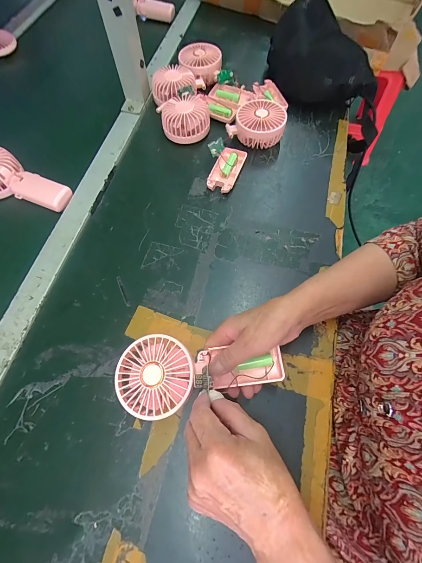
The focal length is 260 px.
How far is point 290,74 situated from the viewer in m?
0.522

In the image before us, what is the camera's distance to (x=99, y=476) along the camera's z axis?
0.292 meters

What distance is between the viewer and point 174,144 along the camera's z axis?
512 mm

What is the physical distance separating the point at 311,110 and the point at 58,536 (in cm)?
75.2

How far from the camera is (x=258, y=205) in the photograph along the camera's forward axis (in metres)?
0.443

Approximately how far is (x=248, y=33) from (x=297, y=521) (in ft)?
3.102

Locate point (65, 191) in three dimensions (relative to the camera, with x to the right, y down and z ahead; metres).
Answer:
(-0.246, -0.152, 0.445)

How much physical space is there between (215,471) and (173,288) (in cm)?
23.9

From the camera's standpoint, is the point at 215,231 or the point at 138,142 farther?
the point at 138,142

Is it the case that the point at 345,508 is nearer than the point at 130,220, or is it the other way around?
the point at 345,508

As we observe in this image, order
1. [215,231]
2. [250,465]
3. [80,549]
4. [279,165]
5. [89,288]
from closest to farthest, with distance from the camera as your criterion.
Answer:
[250,465], [80,549], [89,288], [215,231], [279,165]

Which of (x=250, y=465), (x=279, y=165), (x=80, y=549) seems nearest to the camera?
(x=250, y=465)

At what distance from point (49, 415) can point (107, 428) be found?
0.075 metres

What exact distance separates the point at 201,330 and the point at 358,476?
0.231 m

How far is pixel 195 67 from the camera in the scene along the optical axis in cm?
53.9

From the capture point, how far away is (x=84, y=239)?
16.57 inches

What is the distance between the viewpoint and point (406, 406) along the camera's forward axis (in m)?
0.212

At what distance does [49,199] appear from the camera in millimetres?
435

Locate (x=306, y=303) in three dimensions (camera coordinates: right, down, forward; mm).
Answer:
(102, 23, 282)

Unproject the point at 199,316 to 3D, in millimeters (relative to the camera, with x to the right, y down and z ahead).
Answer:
(-17, 48, 368)

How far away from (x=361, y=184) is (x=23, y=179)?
162.2 centimetres

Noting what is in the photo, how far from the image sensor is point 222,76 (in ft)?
1.786
